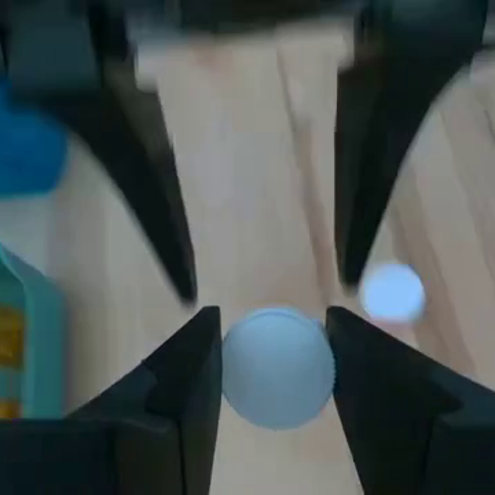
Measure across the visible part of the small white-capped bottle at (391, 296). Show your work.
Physical span ≈ 2.8 cm
Edges: (387, 324), (398, 263)
Apparent span = √((398 - 387)² + (324 - 263)²) = 62 px
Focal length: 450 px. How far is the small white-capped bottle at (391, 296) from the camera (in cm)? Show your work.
Depth = focal length · physical span / apparent span = 450 · 2.8 / 62 = 20.3 cm
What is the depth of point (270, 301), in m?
0.271
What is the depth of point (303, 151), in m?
0.295
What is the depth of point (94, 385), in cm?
28.1
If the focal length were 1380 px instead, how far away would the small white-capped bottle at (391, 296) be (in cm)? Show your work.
Depth = focal length · physical span / apparent span = 1380 · 2.8 / 62 = 62.3 cm
